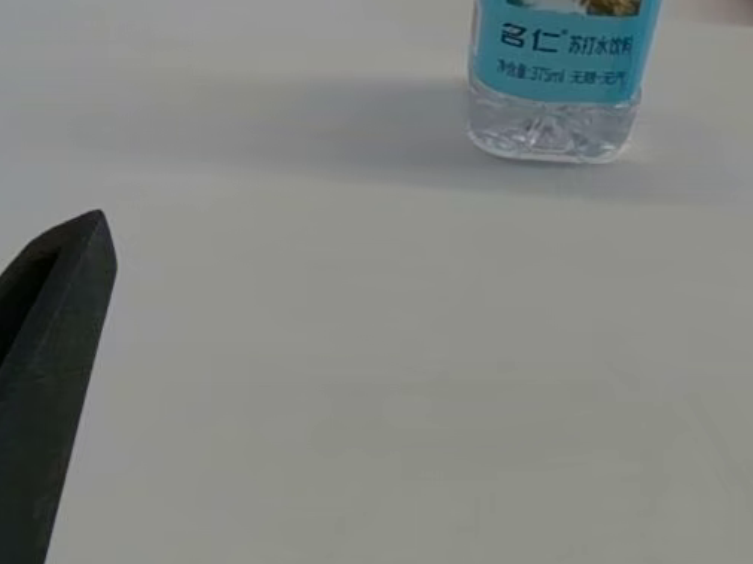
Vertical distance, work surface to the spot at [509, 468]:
0 cm
